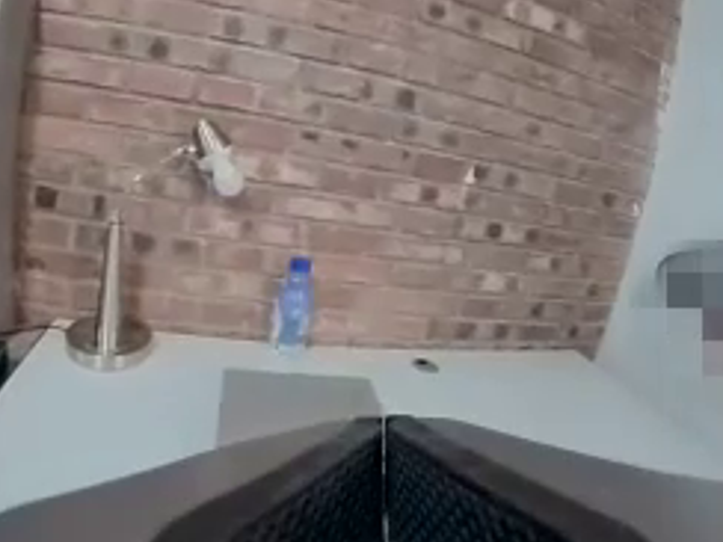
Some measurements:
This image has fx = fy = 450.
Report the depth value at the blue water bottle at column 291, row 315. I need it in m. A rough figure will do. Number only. 0.79
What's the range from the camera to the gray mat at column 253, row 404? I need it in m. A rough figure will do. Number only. 0.59
